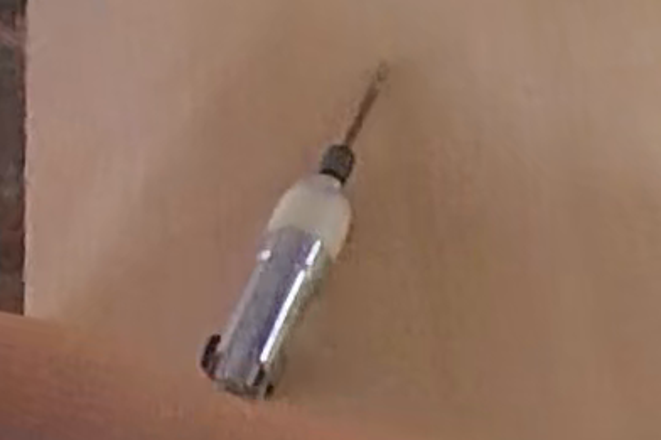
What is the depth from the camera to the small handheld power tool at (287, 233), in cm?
68.2
